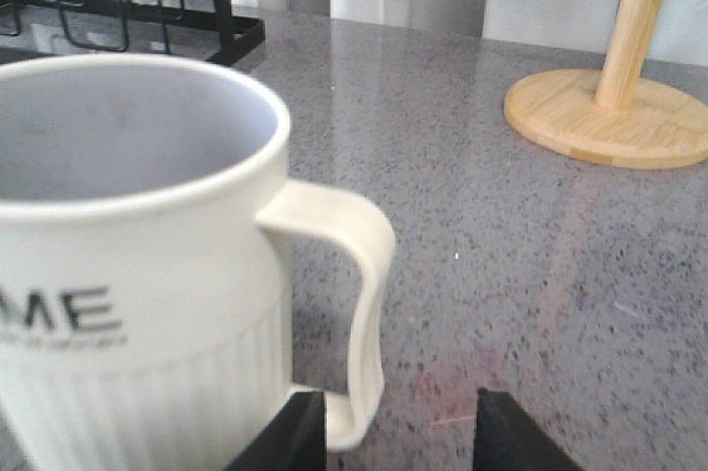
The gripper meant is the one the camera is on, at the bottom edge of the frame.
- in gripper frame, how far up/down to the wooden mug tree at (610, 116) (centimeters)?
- 3.5 centimeters up
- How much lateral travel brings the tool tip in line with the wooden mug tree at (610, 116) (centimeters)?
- 12.6 centimeters to the right
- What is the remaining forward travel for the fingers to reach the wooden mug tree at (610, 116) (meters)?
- Roughly 0.299 meters
